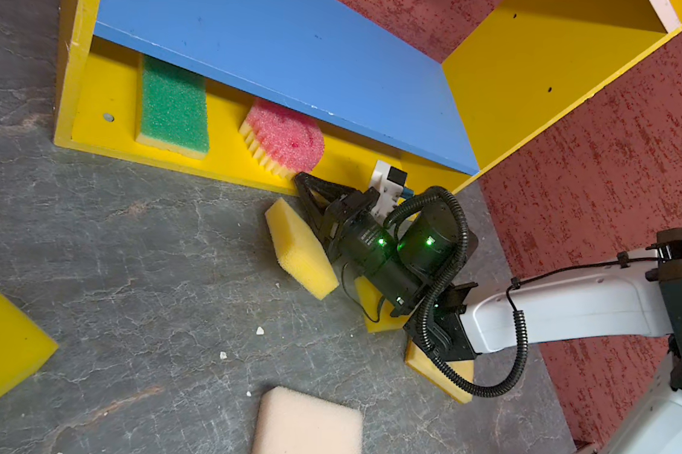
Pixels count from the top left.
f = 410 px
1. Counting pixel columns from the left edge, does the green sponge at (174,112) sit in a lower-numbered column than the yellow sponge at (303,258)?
yes
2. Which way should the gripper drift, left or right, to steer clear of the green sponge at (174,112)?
right
